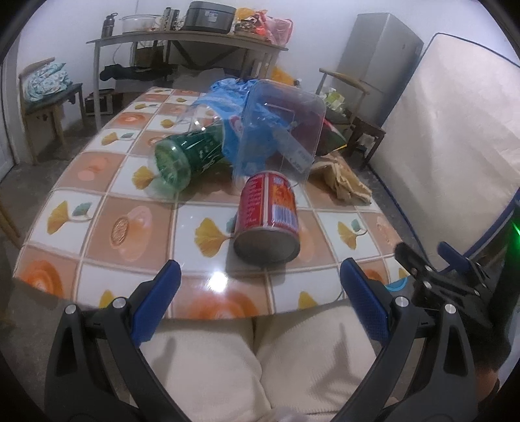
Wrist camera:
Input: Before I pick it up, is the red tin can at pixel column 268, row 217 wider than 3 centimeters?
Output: yes
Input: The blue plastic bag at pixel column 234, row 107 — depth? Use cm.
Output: Roughly 22.9 centimeters from the viewpoint.
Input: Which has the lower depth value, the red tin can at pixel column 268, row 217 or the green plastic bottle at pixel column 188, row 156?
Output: The red tin can is the nearer one.
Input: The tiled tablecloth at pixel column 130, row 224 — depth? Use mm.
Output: Around 191 millimeters.
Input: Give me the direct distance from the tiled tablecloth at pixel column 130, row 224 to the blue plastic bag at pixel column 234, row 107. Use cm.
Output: It's about 18.9 centimeters.
